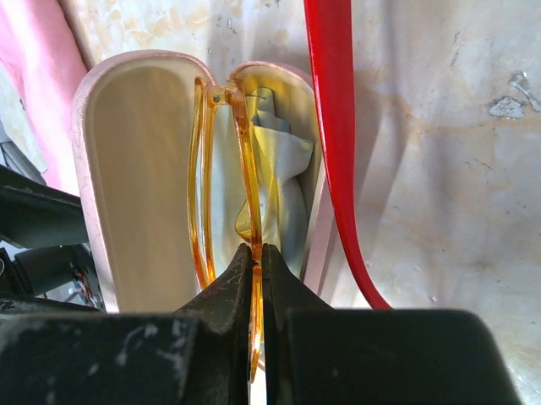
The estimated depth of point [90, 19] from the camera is 0.230m.
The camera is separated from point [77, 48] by 0.250m.
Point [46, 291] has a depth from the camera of 0.427m.
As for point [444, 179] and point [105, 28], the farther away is point [105, 28].
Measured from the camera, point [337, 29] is 0.087m away.
